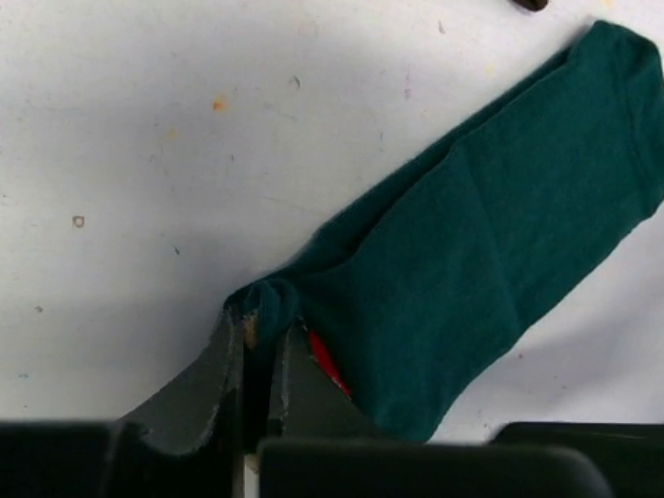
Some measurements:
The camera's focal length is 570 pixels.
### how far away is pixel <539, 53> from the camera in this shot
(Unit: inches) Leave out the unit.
7.4

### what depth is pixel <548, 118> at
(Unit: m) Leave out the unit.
0.192

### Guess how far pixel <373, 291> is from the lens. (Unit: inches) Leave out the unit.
6.6

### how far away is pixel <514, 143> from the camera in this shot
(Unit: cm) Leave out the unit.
18.8

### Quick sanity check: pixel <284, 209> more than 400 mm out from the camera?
no

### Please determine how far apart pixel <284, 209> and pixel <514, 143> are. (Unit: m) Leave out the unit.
0.083

